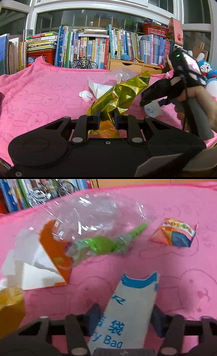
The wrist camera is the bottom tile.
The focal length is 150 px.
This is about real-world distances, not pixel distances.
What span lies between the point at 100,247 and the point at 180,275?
0.107 meters

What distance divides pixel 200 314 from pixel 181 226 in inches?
5.02

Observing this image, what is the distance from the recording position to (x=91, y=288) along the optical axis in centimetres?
19.8

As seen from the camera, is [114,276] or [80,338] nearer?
[80,338]

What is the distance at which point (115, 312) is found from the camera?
142mm

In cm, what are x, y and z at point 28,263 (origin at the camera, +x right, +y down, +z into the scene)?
(-13.3, -0.8, 22.9)

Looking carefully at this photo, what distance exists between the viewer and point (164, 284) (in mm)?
181

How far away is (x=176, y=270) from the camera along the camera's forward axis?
190 millimetres

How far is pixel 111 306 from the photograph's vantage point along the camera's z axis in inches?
5.70

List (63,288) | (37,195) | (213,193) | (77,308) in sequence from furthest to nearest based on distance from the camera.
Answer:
(37,195), (213,193), (63,288), (77,308)

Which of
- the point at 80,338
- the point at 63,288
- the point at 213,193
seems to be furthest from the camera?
the point at 213,193

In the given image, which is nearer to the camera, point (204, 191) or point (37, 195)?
point (204, 191)

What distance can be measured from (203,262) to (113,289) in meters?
0.133

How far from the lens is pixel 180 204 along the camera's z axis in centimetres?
30.1

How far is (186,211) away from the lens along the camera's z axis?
27.8 centimetres

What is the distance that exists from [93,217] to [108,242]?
36mm

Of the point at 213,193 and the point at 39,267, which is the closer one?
the point at 39,267

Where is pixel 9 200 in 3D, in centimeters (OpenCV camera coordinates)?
(-38.8, -25.3, 46.1)

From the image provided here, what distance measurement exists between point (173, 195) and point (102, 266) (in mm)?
274

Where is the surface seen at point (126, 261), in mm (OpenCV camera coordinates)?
(25, -8, 216)

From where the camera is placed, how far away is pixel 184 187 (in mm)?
366

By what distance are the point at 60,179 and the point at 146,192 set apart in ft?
0.985

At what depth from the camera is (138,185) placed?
16.20 inches
